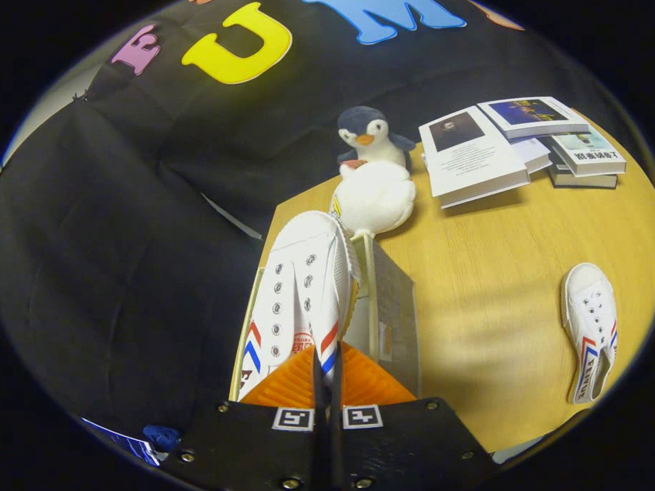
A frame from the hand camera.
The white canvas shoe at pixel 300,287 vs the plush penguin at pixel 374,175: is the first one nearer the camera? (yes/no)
Yes

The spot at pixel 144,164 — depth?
Approx. 66.9 cm

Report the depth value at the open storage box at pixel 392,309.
Approx. 23.2 cm

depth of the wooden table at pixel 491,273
Approx. 28.3 cm

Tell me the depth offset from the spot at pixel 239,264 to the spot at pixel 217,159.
Approx. -21.6 cm

